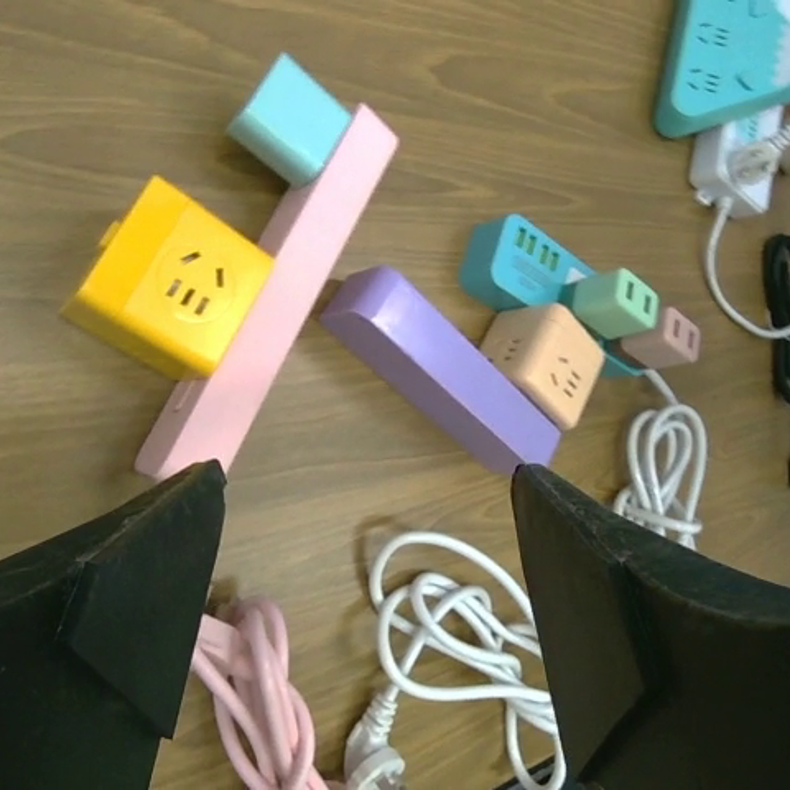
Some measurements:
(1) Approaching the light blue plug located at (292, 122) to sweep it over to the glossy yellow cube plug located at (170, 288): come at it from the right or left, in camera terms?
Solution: Right.
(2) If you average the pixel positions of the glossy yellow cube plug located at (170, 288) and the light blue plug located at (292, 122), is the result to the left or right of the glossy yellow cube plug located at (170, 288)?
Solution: Right.
